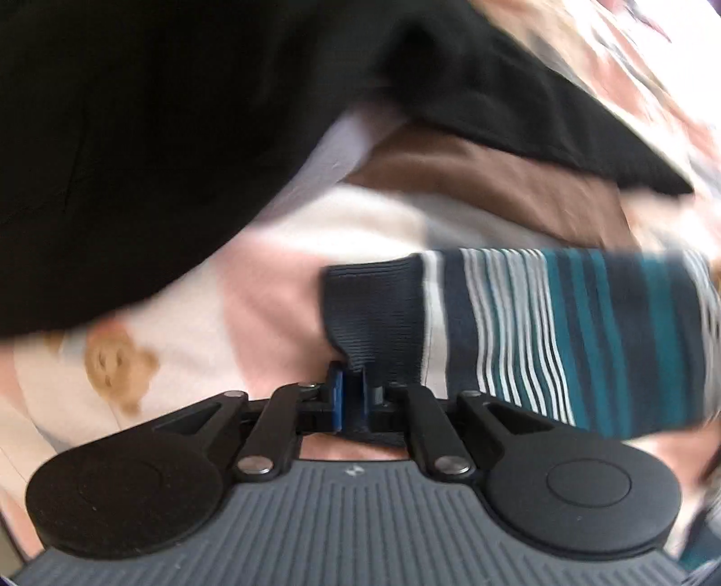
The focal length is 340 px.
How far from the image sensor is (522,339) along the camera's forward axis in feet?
0.522

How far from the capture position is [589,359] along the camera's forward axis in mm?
164

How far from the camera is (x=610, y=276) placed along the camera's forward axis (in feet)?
0.569

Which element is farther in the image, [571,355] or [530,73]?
[530,73]

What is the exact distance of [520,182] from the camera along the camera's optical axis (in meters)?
0.191

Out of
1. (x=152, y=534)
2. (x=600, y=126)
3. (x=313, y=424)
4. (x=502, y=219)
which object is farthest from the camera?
(x=600, y=126)

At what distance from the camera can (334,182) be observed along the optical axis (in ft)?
0.518

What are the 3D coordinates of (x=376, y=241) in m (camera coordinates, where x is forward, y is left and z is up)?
(0.159, -0.010, 0.022)

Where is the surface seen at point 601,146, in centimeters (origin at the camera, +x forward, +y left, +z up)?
(22.8, -22.7, 13.1)

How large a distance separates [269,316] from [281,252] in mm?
27

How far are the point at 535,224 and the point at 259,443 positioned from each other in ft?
0.648

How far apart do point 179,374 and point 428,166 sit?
0.160m

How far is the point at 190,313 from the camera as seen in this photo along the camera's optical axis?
0.380ft

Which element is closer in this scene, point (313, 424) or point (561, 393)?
point (313, 424)

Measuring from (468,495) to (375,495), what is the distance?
0.056ft

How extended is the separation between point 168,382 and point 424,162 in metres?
0.165

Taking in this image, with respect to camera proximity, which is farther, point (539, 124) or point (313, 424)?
point (539, 124)

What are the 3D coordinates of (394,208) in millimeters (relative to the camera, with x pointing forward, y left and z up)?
(173, -21, 42)

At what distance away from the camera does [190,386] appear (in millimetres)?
107

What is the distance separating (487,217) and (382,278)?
88 millimetres

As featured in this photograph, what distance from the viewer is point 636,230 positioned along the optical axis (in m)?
0.214

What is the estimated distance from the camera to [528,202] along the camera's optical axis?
0.189 m

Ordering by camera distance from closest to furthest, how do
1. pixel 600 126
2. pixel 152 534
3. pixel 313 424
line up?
pixel 152 534 < pixel 313 424 < pixel 600 126
